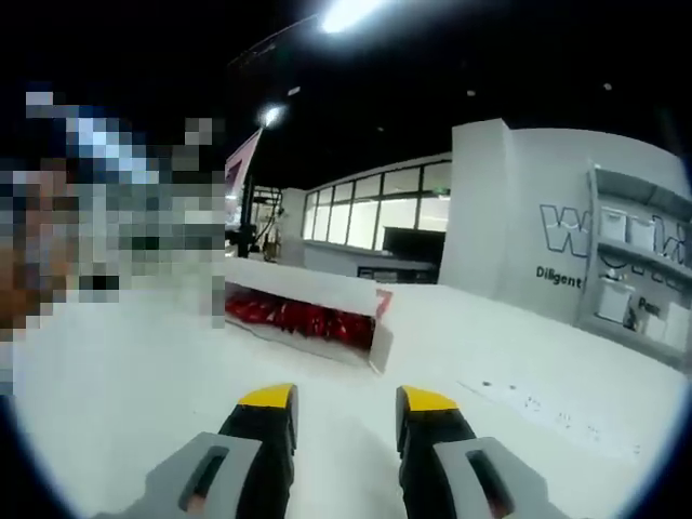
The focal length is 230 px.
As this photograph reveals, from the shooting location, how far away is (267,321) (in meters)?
0.276

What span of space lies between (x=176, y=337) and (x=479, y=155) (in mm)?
2824

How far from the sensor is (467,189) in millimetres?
2153

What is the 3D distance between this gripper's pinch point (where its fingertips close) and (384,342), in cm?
7.6

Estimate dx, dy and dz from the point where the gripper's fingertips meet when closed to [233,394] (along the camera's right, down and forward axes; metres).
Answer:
(-0.099, 0.034, 0.014)

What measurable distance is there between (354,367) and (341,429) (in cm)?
8.7

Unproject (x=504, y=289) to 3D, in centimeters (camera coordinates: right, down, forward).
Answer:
(154.9, 12.0, 187.5)

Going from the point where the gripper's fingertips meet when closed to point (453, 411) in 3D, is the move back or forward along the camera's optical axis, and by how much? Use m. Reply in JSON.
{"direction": "back", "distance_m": 0.051}

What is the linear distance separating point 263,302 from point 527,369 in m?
0.364

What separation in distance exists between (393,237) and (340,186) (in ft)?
7.603

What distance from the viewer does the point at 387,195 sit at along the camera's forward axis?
3.989 metres

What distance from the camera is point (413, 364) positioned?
0.224 meters

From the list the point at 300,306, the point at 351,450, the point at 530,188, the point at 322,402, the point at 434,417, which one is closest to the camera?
the point at 434,417

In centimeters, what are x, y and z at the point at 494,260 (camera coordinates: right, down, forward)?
(147.5, -17.2, 195.0)

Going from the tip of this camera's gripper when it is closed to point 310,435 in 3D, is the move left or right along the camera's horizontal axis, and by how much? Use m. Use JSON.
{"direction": "left", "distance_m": 0.035}

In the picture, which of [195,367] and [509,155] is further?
[509,155]

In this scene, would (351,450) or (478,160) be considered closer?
(351,450)

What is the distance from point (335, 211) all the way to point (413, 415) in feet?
16.956

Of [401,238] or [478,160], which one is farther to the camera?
[401,238]

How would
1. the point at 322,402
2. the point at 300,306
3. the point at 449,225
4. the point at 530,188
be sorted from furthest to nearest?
the point at 449,225, the point at 530,188, the point at 300,306, the point at 322,402

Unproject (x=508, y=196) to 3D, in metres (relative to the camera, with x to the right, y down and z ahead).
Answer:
(1.625, -0.819, 1.779)

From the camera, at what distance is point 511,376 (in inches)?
7.53

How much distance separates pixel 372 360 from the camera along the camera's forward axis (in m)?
0.217

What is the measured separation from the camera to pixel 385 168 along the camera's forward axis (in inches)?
156.34

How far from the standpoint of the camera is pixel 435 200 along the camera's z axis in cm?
318.0

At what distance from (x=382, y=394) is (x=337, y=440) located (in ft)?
0.216

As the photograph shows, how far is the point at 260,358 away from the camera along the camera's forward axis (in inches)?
7.97
